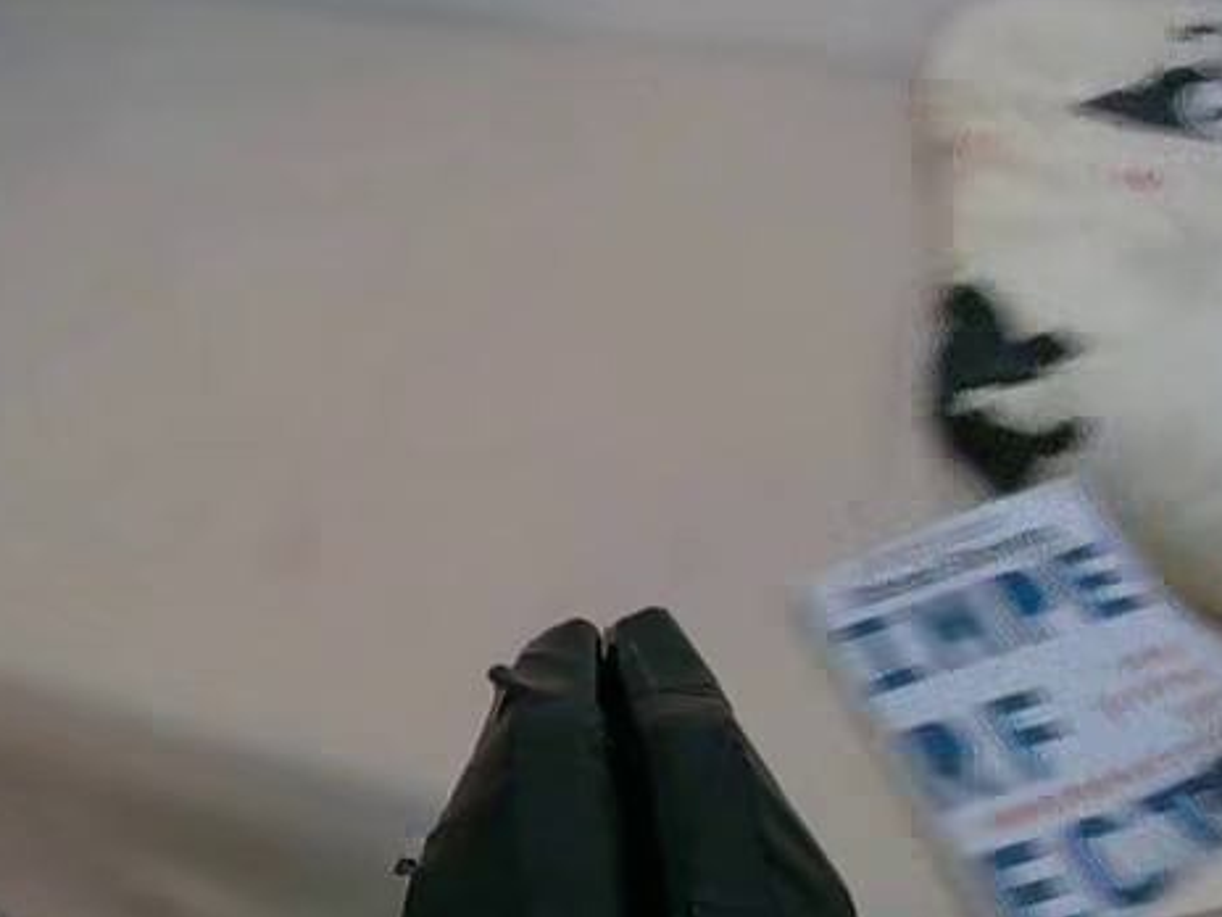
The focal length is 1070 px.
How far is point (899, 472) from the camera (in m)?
0.58
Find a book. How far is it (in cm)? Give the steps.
Pixel: (1107, 760)
Edges: (980, 510), (1210, 910)
Size in pixels = sqrt((1210 - 980)^2 + (910 - 510)^2) = 461 px
True size ≈ 19.4 cm
Distance = focal length * true size / size in pixels = 1070 * 19.4 / 461 = 45.0 cm
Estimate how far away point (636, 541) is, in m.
0.54
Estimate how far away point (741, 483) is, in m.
0.57
